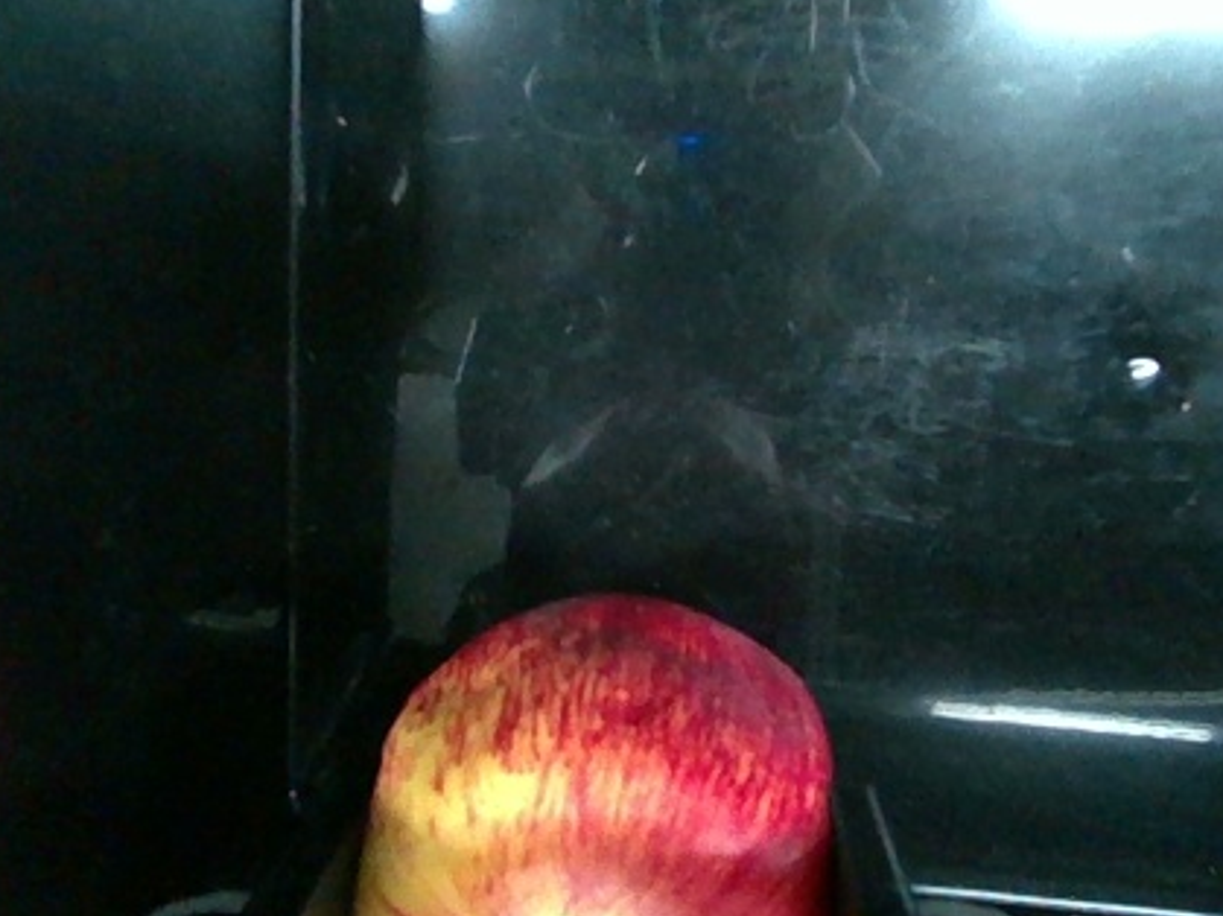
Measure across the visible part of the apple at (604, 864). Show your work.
Actual size: about 5.7 cm
Edge pixels: (360, 864), (833, 864)
Apparent size = 833 - 360 = 473 px
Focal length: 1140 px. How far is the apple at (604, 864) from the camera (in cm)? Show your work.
Distance = focal length * actual size / apparent size = 1140 * 5.7 / 473 = 13.7 cm
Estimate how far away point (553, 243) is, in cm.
19.4
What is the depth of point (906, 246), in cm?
19.1
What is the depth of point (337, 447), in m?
0.206
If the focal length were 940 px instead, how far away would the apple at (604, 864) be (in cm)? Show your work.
Distance = focal length * actual size / apparent size = 940 * 5.7 / 473 = 11.3 cm
